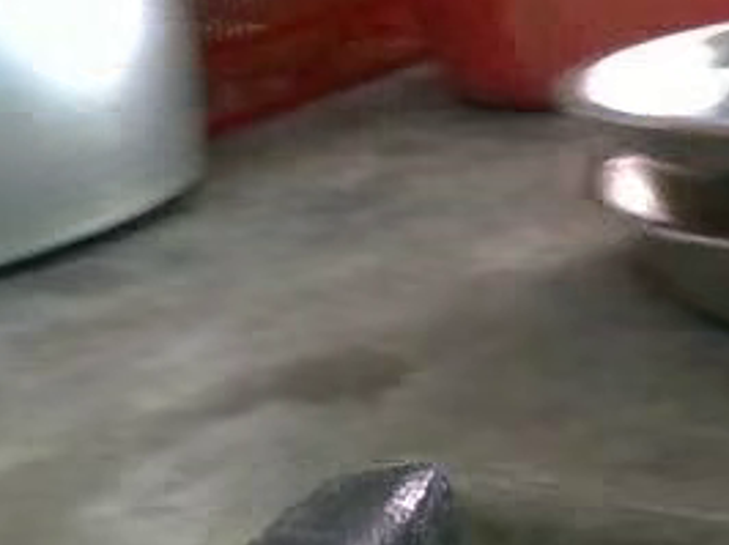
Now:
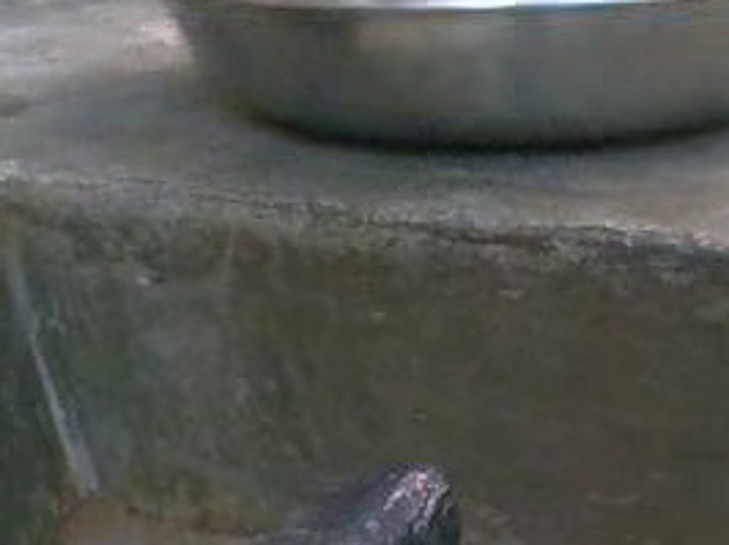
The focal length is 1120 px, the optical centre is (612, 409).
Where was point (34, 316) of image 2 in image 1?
out of view
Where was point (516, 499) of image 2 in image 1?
out of view
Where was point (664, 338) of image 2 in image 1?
out of view
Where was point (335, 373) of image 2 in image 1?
out of view
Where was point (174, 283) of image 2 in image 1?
out of view
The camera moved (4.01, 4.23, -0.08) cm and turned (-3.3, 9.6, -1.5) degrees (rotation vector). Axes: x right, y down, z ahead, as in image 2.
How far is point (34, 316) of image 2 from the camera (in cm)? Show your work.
Same point in image 1: out of view, so can't triangulate
Depth ≈ 21.8 cm
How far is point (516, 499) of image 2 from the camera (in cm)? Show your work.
Same point in image 1: out of view, so can't triangulate
Depth ≈ 20.4 cm
